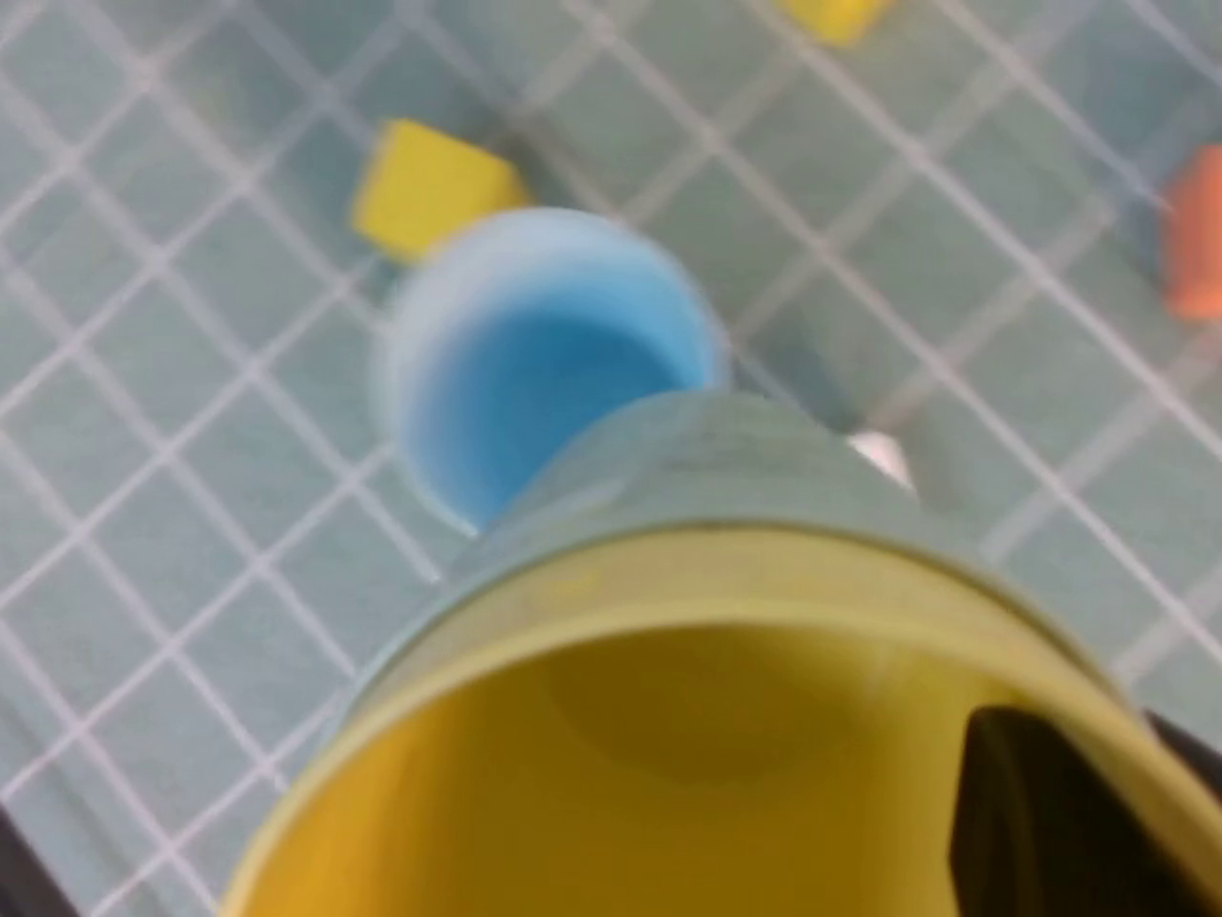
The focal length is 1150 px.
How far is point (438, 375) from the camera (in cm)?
27.1
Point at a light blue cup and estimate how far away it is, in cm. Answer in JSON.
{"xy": [548, 319], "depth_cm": 30.2}
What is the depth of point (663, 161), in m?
0.353
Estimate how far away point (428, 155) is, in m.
0.335
